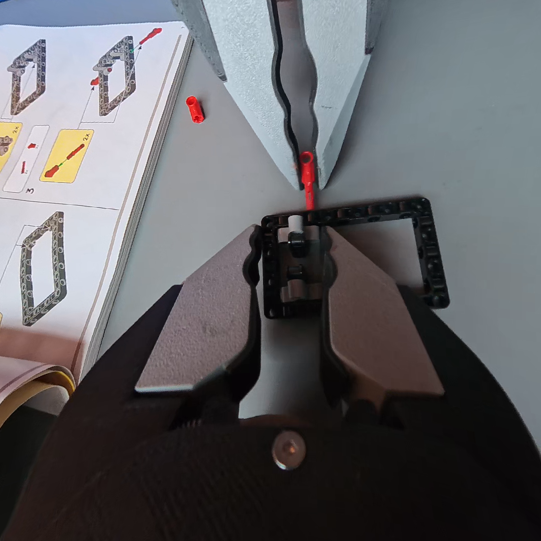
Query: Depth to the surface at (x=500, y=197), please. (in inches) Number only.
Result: 5.2
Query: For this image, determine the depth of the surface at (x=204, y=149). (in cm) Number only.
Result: 18.2
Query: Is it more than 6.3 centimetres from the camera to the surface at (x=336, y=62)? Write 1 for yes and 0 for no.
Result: 1
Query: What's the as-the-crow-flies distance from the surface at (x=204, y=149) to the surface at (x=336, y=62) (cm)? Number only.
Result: 10.2
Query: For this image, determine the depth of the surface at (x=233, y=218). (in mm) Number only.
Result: 167
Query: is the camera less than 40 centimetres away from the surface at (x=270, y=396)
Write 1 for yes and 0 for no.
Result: 1
